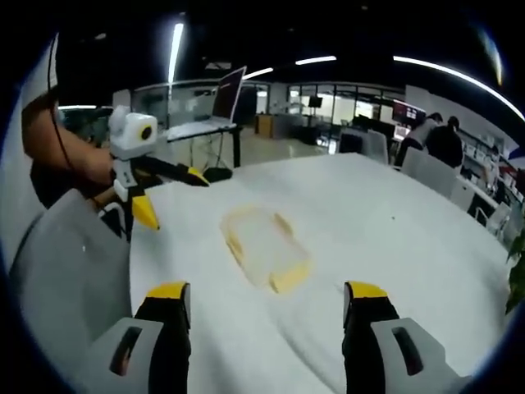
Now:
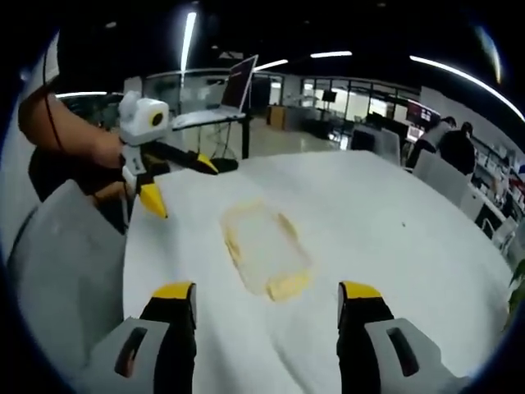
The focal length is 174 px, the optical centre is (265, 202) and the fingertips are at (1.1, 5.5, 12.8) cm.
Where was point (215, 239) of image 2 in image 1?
[215, 242]
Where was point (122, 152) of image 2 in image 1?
[113, 166]
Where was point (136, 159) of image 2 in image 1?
[127, 173]
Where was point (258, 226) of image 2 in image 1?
[257, 227]
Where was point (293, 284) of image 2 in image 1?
[294, 276]
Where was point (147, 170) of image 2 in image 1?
[138, 183]
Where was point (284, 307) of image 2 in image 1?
[287, 297]
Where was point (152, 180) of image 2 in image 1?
[143, 192]
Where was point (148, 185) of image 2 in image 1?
[139, 198]
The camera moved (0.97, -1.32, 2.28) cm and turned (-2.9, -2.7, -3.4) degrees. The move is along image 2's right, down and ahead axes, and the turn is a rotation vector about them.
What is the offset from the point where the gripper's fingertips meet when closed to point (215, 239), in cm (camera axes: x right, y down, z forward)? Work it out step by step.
Match in image 1: (215, 242)
Lens distortion: small
With the camera's turn undone = (215, 242) rotated by (2.9, 2.7, 3.4) degrees = (222, 230)
Parallax in y = 230 - 239 = -9 px, too small to triangulate
Depth by eye ≈ 28.8 cm
Right of the camera ≈ -8.7 cm
Down from the camera ≈ 6.4 cm
Offset = (right, down, depth) - fingertips = (-8.7, 6.4, 28.8) - (1.1, 5.5, 12.8) = (-9.8, 0.9, 16.0) cm
Is that point where the fingertips would close? no
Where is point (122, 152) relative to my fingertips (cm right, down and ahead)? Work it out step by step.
Match in image 1: (113, 166)
Lens distortion: too large to triangulate
Depth by eye ≈ 18.4 cm
Right of the camera ≈ -21.0 cm
Down from the camera ≈ -7.4 cm
Offset = (right, down, depth) - fingertips = (-21.0, -7.4, 18.4) - (1.1, 5.5, 12.8) = (-22.1, -12.9, 5.6) cm
Is that point where the fingertips would close? no
